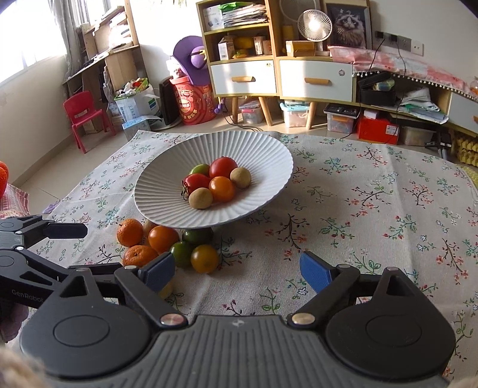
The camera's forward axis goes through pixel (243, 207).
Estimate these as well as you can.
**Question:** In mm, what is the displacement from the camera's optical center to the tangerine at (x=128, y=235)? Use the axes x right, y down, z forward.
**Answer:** [-129, 38, 241]

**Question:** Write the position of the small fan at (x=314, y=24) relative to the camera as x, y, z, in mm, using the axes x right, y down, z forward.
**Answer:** [388, -893, 796]

